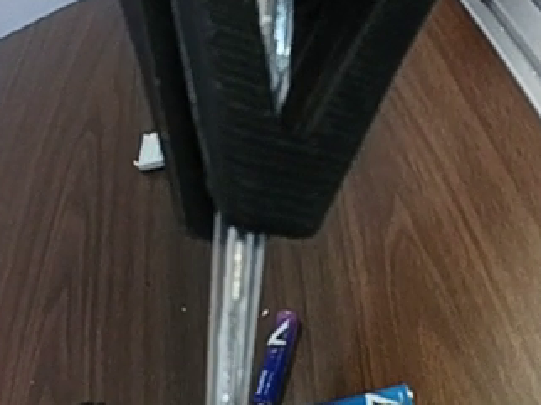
Q: Checking: how far is the surface at [125, 192] from my camera right now?
[1] 0.085 metres
[2] 0.341 metres
[3] 0.170 metres
A: 2
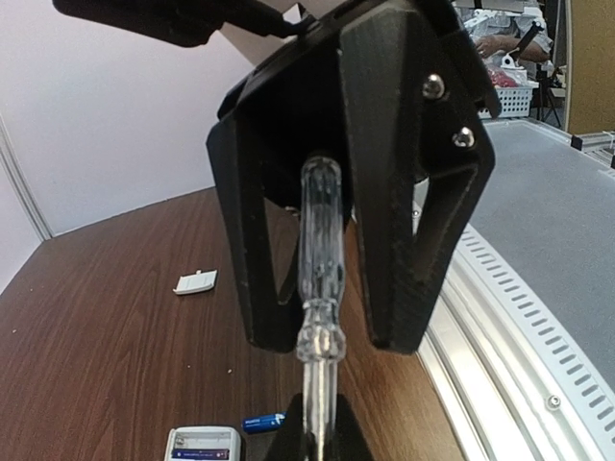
Q: Checking: how far is the surface at [266, 388] from my camera right now?
[1] 0.360 metres
[2] 0.234 metres
A: 2
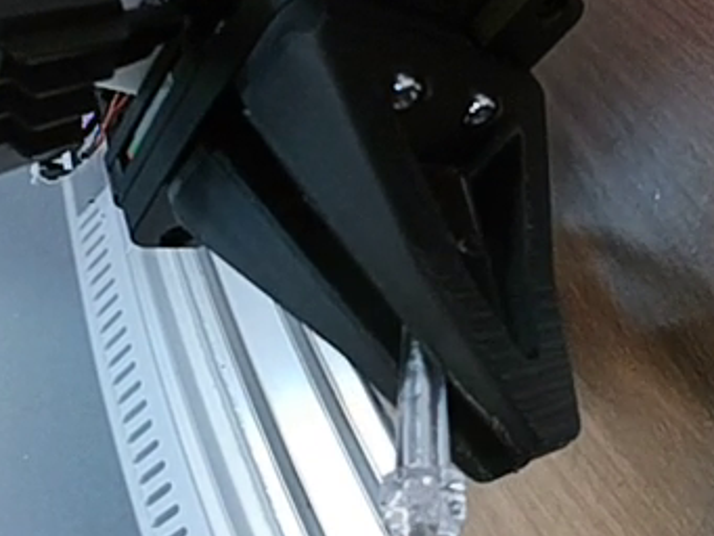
Q: Checking: how far is the surface at [587, 99] from my camera right now?
[1] 0.249 metres
[2] 0.126 metres
[3] 0.032 metres
[4] 0.064 metres
A: 1
